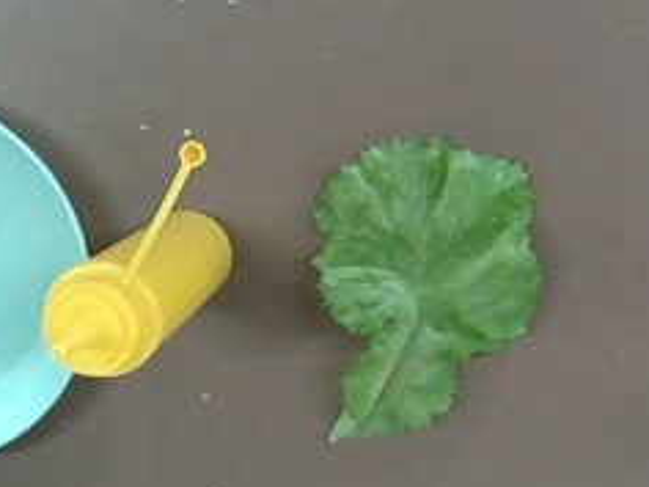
Input: I'm curious how wide the green lettuce leaf @ (430, 271) is.
Output: roughly 10.9 cm
Input: How far into the scene is the green lettuce leaf @ (430, 271), counting from the camera?
Output: roughly 54.7 cm
Input: Could you estimate how far the yellow conical squeeze bottle @ (116, 306) is from the camera?
Output: roughly 40.9 cm
